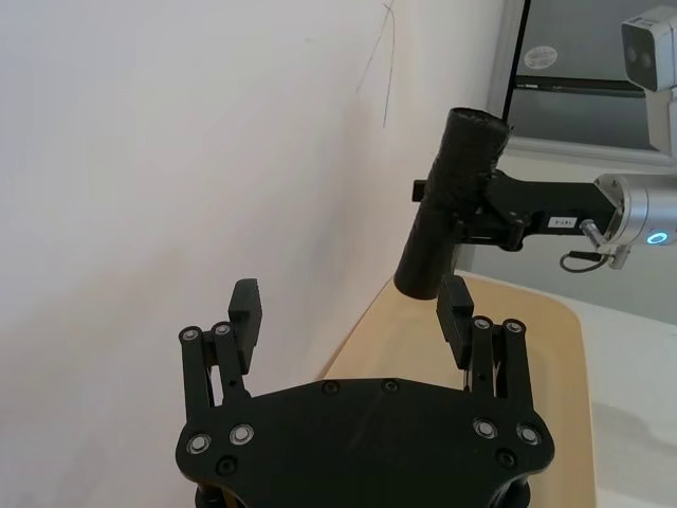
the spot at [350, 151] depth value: 39.7 cm.
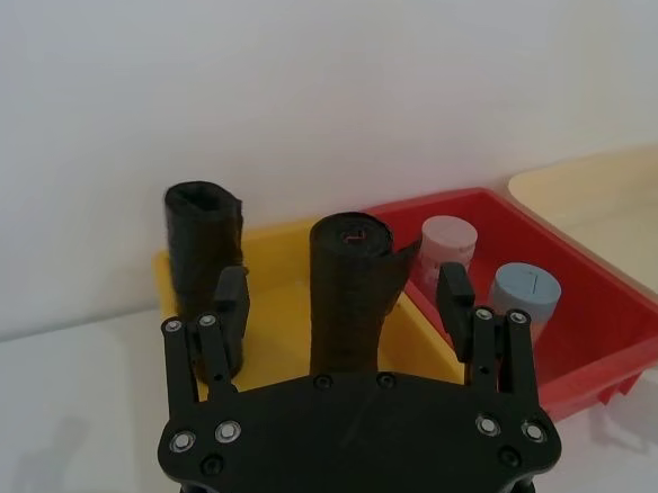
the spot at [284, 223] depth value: 41.5 cm.
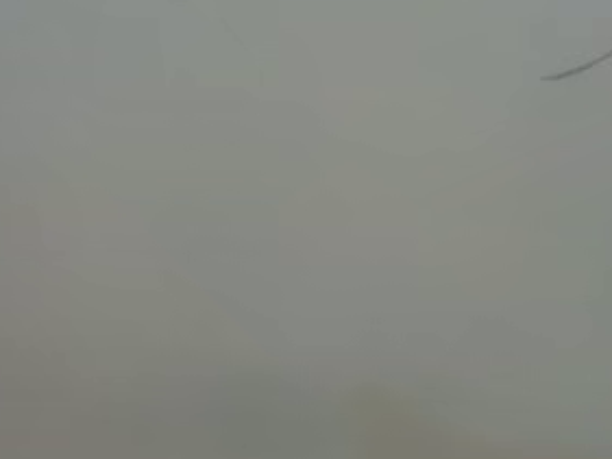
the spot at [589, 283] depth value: 20.9 cm.
